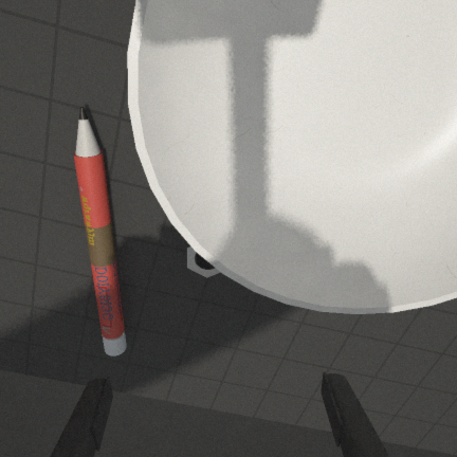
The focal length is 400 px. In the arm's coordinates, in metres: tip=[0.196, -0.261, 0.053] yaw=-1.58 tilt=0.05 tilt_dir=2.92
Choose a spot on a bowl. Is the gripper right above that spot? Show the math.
Bowl: pixel (348, 117)
Where the gripper would land: (215, 245)
Offset right in the image ≈ 0.055 m
Offset up in the image ≈ 0.064 m
Image right, in the arm's axes = (cos(yaw), sin(yaw)) = (cos(-1.58), sin(-1.58)) = (-0.009, -1.000)
Image up, in the arm's axes = (-sin(yaw), cos(yaw)) = (1.000, -0.009)
Move = offset right × image right + offset up × image up = 0.055 × (-0.009, -1.000) + 0.064 × (1.000, -0.009) = (0.064, -0.056) m
New position = tip + move = (0.196, -0.261) + (0.064, -0.056) = (0.260, -0.317) m
Length of the move = √(0.064² + (-0.056)²) = 0.085 m
Lined up (within 0.02 m)? 0.085 ≥ 0.02, so no
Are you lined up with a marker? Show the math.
Marker: pixel (99, 235)
Where the gripper would land: (215, 245)
Offset right in the image ≈ -0.051 m
Offset up in the image ≈ 0.015 m
Image right, in the arm's axes = (cos(yaw), sin(yaw)) = (cos(-1.58), sin(-1.58)) = (-0.009, -1.000)
Image up, in the arm's axes = (-sin(yaw), cos(yaw)) = (1.000, -0.009)
Move = offset right × image right + offset up × image up = -0.051 × (-0.009, -1.000) + 0.015 × (1.000, -0.009) = (0.015, 0.051) m
New position = tip + move = (0.196, -0.261) + (0.015, 0.051) = (0.211, -0.210) m
Length of the move = √(0.015² + 0.051²) = 0.053 m
Lined up (within 0.02 m)? 0.053 ≥ 0.02, so no
